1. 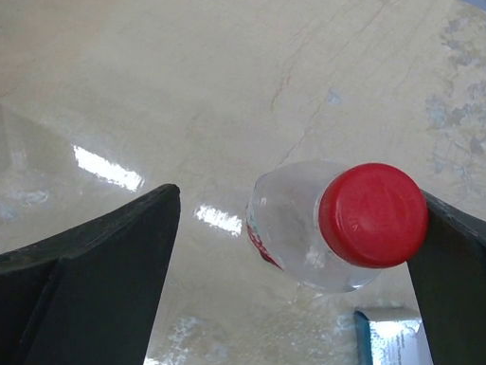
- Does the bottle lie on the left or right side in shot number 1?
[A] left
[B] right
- B
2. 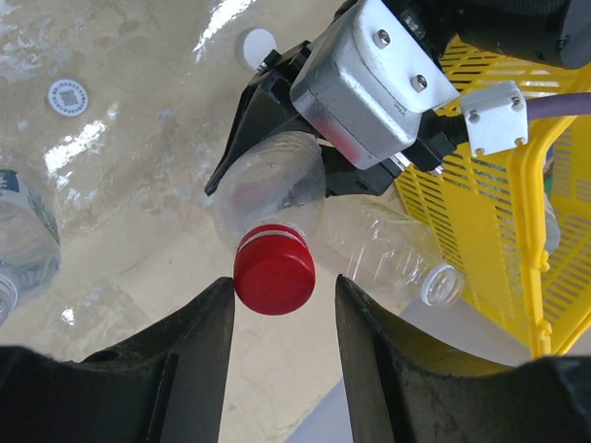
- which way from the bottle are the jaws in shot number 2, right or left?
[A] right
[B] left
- A
